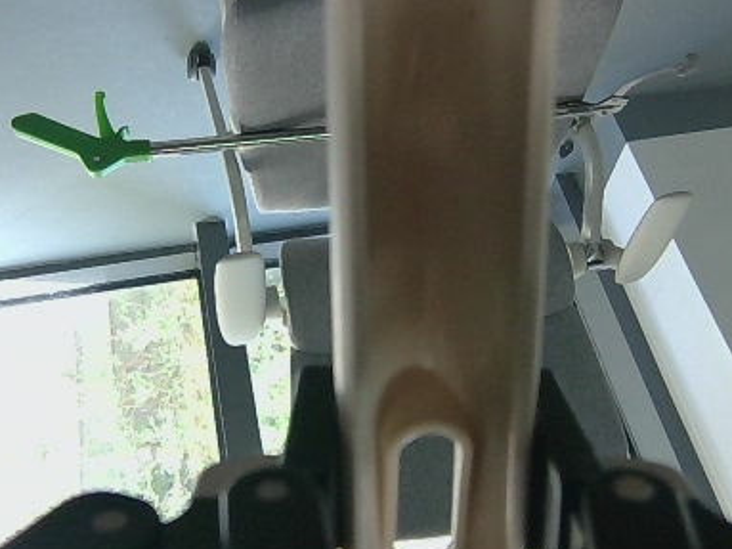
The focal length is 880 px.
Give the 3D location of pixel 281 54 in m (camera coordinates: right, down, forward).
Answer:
(-0.104, -0.272, 1.078)

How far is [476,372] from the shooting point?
12.9cm

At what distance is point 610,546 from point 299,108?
1.102m

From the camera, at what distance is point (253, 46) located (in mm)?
1070

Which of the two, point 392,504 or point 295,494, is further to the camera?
point 392,504

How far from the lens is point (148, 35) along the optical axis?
4.801 feet

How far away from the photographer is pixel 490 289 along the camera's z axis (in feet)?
0.415

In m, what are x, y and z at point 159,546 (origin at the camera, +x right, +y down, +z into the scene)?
(-0.024, 0.031, 0.104)

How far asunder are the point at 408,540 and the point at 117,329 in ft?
6.796

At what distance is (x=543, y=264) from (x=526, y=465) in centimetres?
3.0

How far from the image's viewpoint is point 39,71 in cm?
148.1

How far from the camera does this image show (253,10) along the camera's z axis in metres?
1.042

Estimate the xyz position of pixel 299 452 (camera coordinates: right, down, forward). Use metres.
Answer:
(-0.009, 0.025, 0.127)

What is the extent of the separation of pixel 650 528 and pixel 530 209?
4.5 cm

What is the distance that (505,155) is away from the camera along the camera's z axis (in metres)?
0.122

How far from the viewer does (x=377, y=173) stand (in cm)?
12.4

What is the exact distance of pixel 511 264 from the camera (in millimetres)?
126

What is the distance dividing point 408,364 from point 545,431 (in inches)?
0.92

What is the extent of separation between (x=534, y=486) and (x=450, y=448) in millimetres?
15

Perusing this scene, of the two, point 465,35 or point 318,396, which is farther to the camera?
point 318,396
